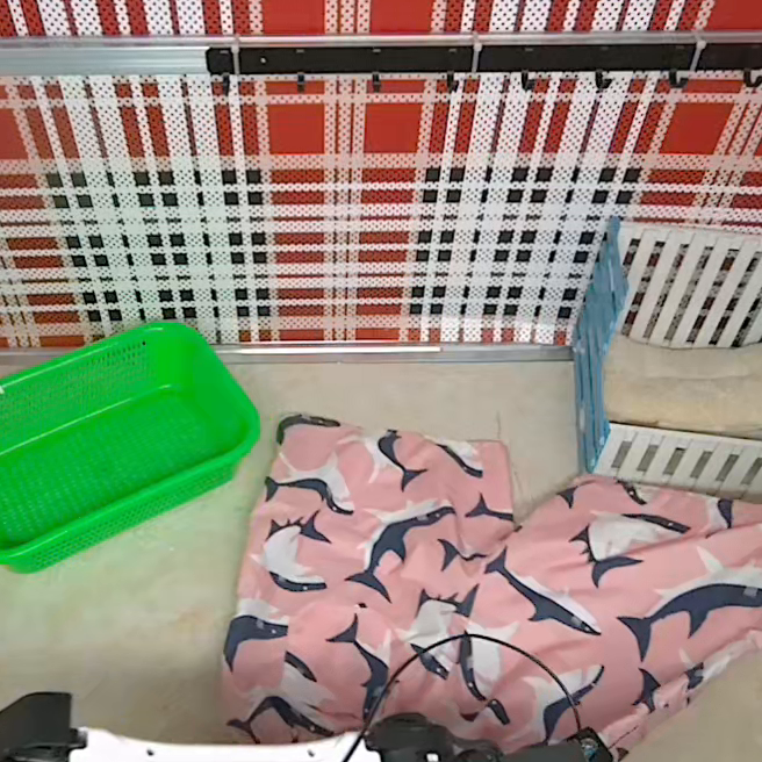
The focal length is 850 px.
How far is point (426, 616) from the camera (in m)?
0.95
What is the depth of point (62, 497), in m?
1.08
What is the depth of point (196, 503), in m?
1.08
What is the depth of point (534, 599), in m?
0.94
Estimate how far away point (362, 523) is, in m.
1.05
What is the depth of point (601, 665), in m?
0.88
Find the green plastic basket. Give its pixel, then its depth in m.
(52, 464), 1.110 m
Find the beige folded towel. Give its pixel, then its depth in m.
(675, 389), 1.100 m
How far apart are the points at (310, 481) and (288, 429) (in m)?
0.09
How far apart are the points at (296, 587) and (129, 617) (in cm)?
19.5
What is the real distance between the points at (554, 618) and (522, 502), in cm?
18.2
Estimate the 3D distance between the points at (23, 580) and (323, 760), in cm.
62.1
